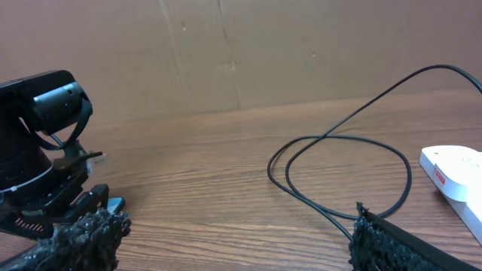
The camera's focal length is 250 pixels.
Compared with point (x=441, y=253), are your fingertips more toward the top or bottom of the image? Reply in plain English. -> The fingertips are nearer the top of the image than point (x=441, y=253).
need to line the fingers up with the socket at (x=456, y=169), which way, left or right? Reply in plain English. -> Relative to the gripper, the socket at (x=456, y=169) is on the right.
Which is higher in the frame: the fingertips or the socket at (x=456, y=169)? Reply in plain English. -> The socket at (x=456, y=169) is higher in the frame.
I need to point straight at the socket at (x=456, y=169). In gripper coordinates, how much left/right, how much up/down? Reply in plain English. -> In the gripper's own frame, pointing the fingers straight at the socket at (x=456, y=169) calls for a shift of 23.7 cm to the right and 7.4 cm down.
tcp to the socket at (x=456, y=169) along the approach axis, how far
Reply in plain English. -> The remaining forward travel before the fingers are even with the socket at (x=456, y=169) is 15.5 cm.
